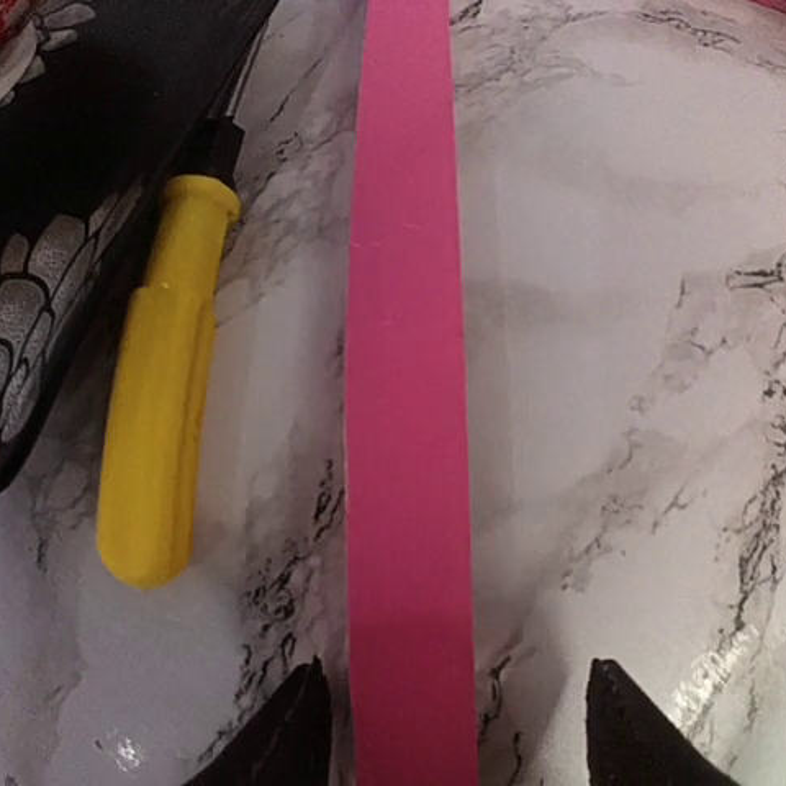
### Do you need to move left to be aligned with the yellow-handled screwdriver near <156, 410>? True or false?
true

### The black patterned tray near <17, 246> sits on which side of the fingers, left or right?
left

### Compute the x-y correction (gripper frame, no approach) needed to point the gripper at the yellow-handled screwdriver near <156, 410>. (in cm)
left: 5.4 cm and up: 4.9 cm

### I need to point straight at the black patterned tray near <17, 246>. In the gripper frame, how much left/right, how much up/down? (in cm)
left: 10.3 cm and up: 8.0 cm

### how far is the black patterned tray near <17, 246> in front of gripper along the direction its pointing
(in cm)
about 4.2 cm

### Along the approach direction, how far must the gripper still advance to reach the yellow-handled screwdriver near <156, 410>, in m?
about 0.018 m

